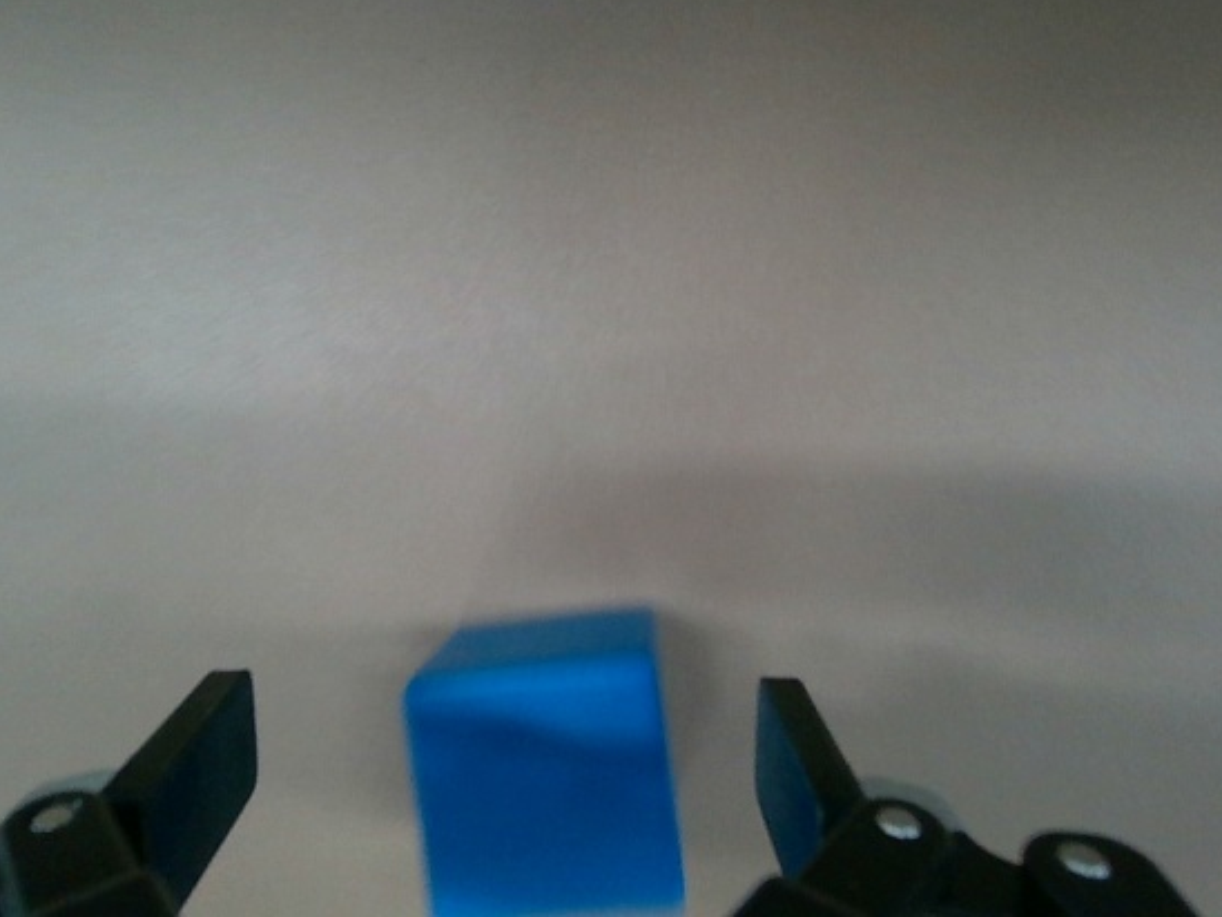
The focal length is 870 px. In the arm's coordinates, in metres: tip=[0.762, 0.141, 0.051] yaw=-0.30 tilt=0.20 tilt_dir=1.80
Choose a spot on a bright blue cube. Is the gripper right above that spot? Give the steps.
Bright blue cube: pixel (547, 761)
Where the gripper would land: (522, 685)
Gap right in the image ≈ 0.004 m
Gap up in the image ≈ -0.014 m
Image right, in the arm's axes = (cos(yaw), sin(yaw)) = (cos(-0.30), sin(-0.30)) = (0.955, -0.296)
Image up, in the arm's axes = (-sin(yaw), cos(yaw)) = (0.296, 0.955)
Move = gap right × image right + gap up × image up = 0.004 × (0.955, -0.296) + (-0.014) × (0.296, 0.955) = (0.000, -0.015) m
Goal = tip + move = (0.762, 0.141) + (0.000, -0.015) = (0.762, 0.126) m
Distance to move = √(0.000² + (-0.015)²) = 0.015 m
Lined up (within 0.02 m)? 0.015 < 0.02, so yes
